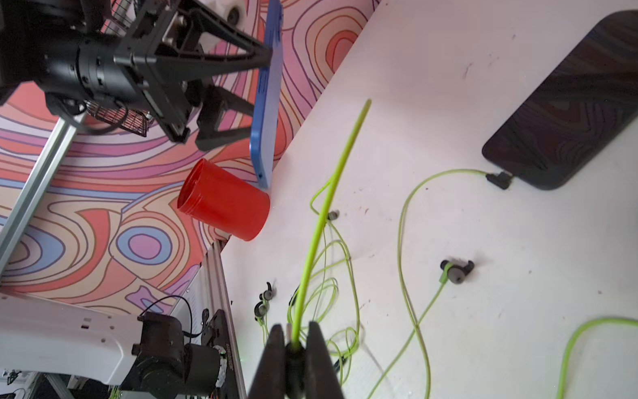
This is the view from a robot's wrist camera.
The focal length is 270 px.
* **the spot at pixel <523, 393> camera range (centimeters):** 20.6
* **the red cup at <223, 206> camera distance (centimeters):** 50.2
* **foreground pick, the plug at <499, 180> vs the spot at pixel <416, 74>:** plug at <499, 180>
* **nearest pick (the spot at pixel <381, 240>, the spot at pixel <187, 264>):** spot at pixel <381, 240>
* **the spot at pixel <291, 173> z-depth (centimeters):** 55.9
* **the spot at pixel <387, 15> camera distance (centimeters):** 53.5
